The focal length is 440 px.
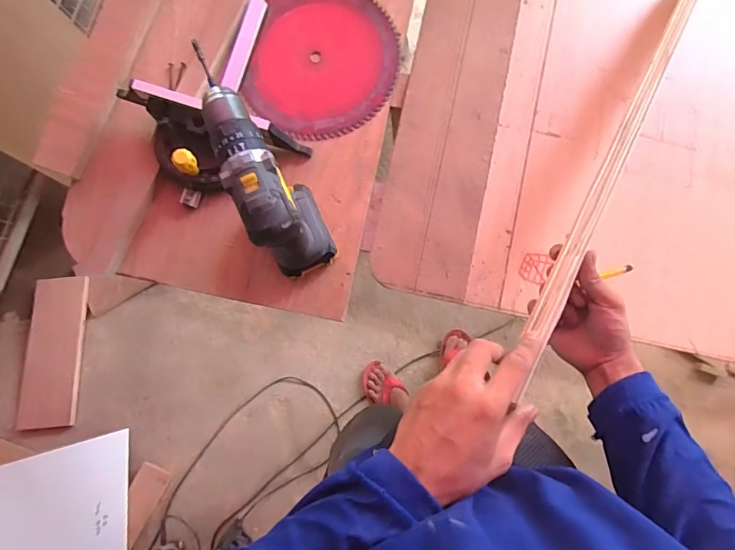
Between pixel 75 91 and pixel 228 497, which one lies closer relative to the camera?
pixel 75 91

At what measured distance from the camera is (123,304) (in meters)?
1.42

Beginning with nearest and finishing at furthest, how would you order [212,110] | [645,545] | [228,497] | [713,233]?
[645,545]
[212,110]
[713,233]
[228,497]

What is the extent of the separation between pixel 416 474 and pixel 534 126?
49.5cm

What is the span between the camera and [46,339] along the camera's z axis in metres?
1.34

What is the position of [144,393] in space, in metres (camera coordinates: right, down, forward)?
(-0.661, 0.353, 1.306)

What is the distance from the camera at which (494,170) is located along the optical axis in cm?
60.7

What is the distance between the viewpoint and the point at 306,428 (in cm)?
129.3

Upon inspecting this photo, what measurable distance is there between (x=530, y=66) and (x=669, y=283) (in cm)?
35.1

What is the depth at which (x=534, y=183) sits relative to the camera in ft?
1.98

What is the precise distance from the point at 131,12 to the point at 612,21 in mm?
690

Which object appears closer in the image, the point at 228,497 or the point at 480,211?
the point at 480,211

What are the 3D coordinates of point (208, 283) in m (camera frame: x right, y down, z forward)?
(-0.222, 0.012, 0.614)

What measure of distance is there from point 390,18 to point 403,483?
0.61m

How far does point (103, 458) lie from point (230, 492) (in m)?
0.35

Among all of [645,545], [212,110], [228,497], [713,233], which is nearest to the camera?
[645,545]

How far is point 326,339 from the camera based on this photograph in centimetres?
140.7

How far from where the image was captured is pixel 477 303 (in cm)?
58.9

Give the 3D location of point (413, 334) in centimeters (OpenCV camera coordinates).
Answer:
(14.7, 19.1, 141.0)

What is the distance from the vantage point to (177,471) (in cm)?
125.5

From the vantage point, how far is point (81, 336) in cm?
136.4

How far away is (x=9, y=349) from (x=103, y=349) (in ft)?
0.90
